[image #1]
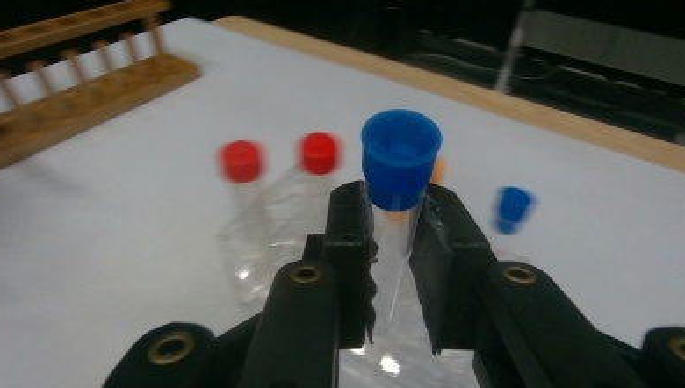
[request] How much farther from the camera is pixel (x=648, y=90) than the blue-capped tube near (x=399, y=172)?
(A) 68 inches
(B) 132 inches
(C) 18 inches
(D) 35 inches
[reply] A
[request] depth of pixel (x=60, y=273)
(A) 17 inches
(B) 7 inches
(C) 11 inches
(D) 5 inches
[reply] C
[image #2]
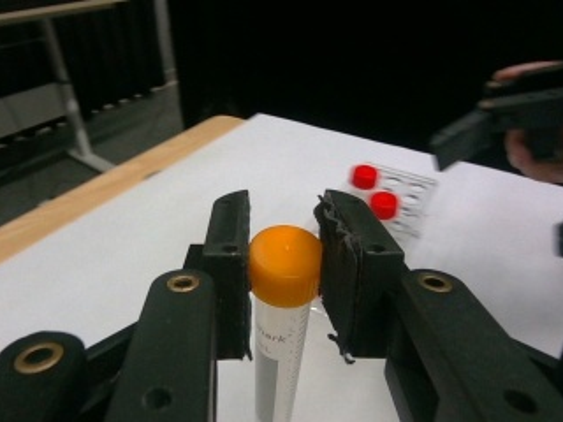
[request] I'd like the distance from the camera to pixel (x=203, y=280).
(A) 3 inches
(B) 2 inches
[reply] A
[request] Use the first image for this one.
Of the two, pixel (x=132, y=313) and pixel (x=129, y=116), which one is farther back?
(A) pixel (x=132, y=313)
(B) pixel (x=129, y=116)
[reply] B
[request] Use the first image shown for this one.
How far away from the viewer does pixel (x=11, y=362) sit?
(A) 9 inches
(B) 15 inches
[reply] A
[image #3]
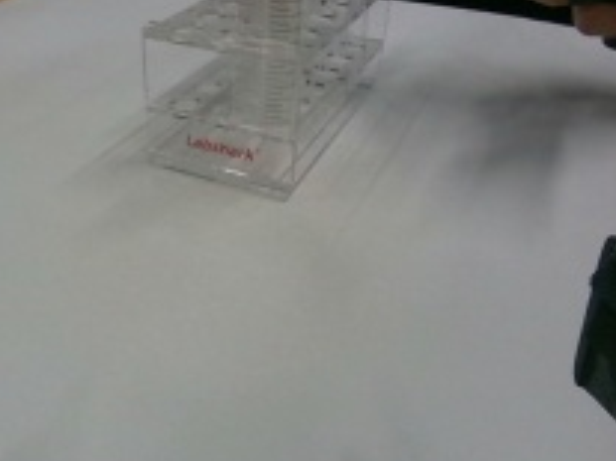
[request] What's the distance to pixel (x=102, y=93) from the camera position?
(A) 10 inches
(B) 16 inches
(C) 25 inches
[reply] B
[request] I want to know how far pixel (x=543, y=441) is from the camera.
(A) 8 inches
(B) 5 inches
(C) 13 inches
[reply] A
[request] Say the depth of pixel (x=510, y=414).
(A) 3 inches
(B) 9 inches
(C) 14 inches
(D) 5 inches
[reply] B
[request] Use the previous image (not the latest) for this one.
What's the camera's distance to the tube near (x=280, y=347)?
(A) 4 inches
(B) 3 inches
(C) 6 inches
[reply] A
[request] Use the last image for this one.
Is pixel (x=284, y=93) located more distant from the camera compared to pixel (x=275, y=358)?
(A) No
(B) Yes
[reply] B
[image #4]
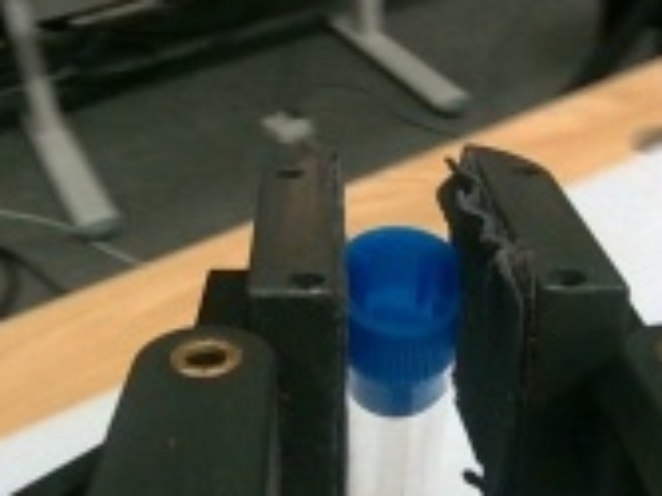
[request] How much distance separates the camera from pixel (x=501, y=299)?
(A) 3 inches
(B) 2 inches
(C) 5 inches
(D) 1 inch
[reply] A
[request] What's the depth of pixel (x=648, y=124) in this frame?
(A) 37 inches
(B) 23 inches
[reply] B
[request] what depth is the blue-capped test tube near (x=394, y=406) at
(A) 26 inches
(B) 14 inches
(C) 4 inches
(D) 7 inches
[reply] C
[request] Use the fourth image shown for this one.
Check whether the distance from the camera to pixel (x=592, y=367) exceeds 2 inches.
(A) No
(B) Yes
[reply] B
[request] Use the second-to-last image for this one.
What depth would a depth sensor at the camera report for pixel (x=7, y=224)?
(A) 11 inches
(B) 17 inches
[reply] A
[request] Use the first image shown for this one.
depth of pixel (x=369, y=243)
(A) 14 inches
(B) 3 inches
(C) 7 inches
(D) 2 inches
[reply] B
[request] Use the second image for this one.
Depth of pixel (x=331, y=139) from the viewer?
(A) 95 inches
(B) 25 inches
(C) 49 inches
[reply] B
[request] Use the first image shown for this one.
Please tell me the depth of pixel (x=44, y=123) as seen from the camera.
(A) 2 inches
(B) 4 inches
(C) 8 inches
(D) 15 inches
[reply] D
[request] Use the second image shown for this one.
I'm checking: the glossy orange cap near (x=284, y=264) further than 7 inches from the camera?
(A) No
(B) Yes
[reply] A
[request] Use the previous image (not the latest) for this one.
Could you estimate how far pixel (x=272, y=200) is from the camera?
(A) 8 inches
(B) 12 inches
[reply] B
